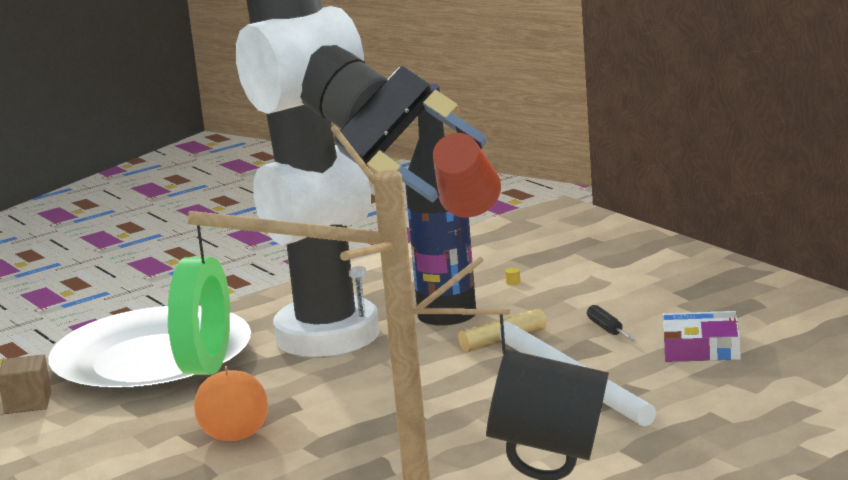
sensor-to-bolt @ 357,274 distance - 1.5 m
the block @ 24,384 to the bolt @ 357,274 dist - 0.8 m
the point at 589,433 vs the block @ 24,384 nearer - the point at 589,433
distance camera to the point at 578,301 - 2.3 m
range to the bottle @ 437,236 - 2.2 m
